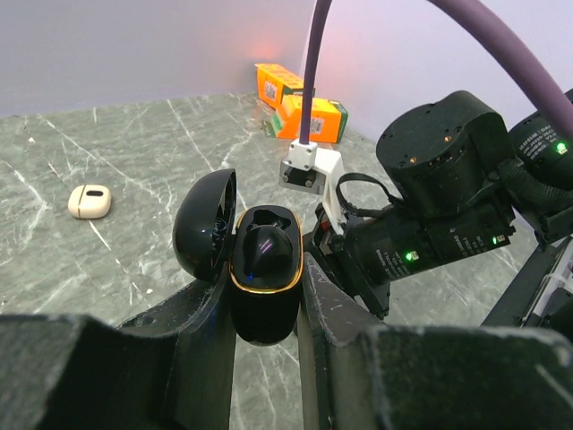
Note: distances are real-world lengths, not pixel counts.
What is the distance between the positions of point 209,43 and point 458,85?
0.514 metres

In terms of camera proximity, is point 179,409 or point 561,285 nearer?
point 179,409

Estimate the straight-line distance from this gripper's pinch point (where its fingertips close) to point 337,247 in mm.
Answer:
128

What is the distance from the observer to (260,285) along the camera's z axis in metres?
0.101

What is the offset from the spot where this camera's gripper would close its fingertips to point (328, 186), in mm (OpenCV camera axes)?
(40, -42, 127)

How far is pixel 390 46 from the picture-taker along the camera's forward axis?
0.740 m

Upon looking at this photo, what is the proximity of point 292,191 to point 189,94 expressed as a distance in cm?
39.3

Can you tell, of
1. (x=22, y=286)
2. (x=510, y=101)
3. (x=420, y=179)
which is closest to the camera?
(x=420, y=179)

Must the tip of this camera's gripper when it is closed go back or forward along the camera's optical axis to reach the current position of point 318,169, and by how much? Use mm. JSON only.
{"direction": "forward", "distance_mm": 124}

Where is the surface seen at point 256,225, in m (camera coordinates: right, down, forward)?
(-0.011, 0.003, 0.131)

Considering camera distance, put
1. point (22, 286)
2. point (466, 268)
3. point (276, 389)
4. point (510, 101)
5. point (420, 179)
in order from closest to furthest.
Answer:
1. point (420, 179)
2. point (276, 389)
3. point (22, 286)
4. point (466, 268)
5. point (510, 101)

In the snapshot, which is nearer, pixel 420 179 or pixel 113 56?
pixel 420 179

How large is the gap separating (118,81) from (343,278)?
0.612 meters

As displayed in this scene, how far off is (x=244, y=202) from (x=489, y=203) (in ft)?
1.137

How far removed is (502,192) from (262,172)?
0.413m

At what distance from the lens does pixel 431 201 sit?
222 mm

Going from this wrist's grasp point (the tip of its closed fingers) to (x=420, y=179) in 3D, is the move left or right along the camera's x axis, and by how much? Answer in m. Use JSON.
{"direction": "right", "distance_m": 0.087}

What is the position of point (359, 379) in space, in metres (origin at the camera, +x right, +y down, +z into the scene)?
(0.009, 0.019, 0.040)

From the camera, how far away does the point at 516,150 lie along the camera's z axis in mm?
214

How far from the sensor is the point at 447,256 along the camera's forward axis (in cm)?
25.2

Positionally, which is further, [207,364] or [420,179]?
[420,179]

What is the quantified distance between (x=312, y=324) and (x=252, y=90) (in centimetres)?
89.3

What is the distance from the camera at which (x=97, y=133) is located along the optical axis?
582mm

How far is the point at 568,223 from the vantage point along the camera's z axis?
0.219 meters

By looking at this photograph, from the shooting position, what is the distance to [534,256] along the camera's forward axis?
0.568 m

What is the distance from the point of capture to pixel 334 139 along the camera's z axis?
0.733 meters

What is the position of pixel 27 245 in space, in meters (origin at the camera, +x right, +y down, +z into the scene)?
(-0.280, 0.030, 0.376)
